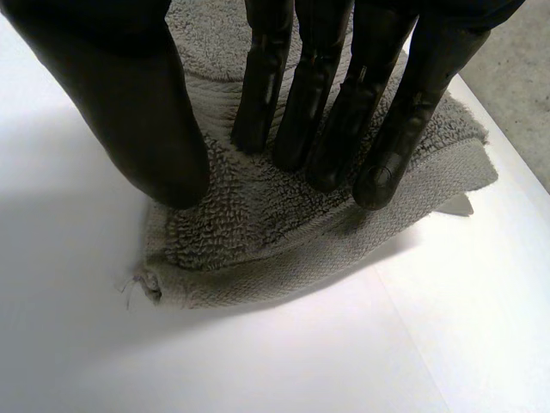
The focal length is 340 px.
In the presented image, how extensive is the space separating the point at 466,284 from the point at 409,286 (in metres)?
0.060

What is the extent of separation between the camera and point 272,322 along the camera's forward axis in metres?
0.119

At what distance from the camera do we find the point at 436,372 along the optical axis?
151 millimetres

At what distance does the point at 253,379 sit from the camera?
0.107m

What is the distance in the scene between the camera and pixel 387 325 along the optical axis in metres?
0.148

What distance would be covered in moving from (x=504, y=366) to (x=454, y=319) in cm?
4.2

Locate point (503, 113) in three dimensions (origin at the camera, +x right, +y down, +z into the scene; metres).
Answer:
(0.394, -0.154, 0.571)

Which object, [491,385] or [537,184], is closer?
[491,385]

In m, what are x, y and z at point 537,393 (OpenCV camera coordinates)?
(0.150, 0.107, 0.190)

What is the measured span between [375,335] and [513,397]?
10.0 centimetres

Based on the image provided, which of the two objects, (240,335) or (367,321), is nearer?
(240,335)

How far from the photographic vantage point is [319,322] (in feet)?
0.424

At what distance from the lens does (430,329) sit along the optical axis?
0.535ft

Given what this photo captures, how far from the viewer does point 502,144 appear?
532 millimetres

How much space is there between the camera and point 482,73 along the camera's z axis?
0.588 meters

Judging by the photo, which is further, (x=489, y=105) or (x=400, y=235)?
(x=489, y=105)

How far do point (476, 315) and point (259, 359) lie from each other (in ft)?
0.488

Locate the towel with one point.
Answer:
(248, 241)
